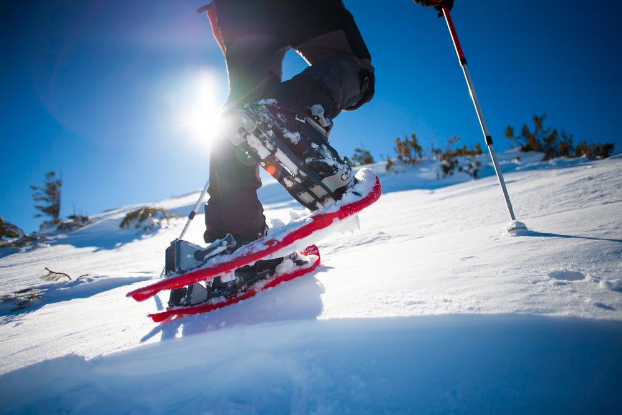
Q: Give me the depth of the snowshoe deck at <278, 237>. (in metres)
A: 0.652
Q: what is the distance from camera to the pole shaft at <478, 108> minus the distance to the snowshoe binding at <232, 282>
(in metres)
A: 0.436
Q: How far does the camera sit from the hiking boot at <297, 142> (metres)?
A: 0.714
Q: Hey, which is nearer the camera, the spot at pixel <326, 4> or the spot at pixel <476, 354>?
A: spot at pixel <476, 354>
